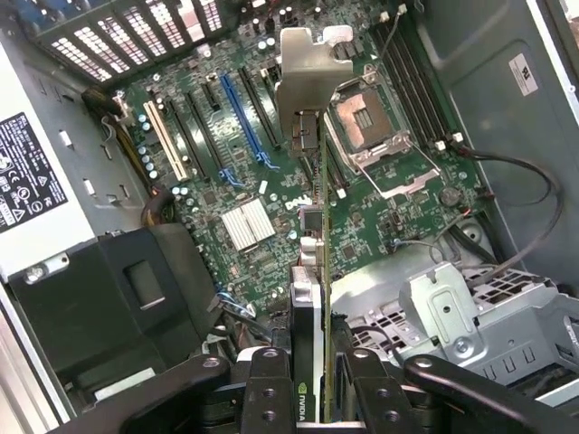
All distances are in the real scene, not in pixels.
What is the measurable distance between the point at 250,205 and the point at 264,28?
0.187 metres

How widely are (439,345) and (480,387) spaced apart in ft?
0.804

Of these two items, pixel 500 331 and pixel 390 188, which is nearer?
pixel 500 331

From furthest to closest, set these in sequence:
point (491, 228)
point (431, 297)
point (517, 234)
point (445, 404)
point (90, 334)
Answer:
1. point (491, 228)
2. point (517, 234)
3. point (431, 297)
4. point (90, 334)
5. point (445, 404)

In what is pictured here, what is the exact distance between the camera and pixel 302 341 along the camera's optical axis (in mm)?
133

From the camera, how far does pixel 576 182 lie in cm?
26.6

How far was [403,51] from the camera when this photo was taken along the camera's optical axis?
1.228ft

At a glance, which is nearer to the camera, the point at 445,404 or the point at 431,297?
the point at 445,404

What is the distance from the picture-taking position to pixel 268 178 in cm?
37.7

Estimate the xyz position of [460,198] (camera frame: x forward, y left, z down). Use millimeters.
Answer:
(382, -186, -25)

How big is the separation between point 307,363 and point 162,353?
147mm

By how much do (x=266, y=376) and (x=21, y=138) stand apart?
0.234 metres

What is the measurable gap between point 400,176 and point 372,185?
0.032 m

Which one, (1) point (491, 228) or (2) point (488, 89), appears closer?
(2) point (488, 89)

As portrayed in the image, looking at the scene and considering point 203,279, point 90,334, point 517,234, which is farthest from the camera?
point 517,234

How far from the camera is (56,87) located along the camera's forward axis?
0.275 metres

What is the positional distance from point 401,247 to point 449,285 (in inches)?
3.39

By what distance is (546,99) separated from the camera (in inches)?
10.14

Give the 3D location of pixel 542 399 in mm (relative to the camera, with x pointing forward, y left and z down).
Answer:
(243, -175, 123)

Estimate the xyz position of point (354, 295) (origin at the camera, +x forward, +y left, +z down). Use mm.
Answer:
(398, -73, 83)

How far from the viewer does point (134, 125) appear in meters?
0.369

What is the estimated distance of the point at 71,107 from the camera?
286 mm

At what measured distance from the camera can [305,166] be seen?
0.376 meters
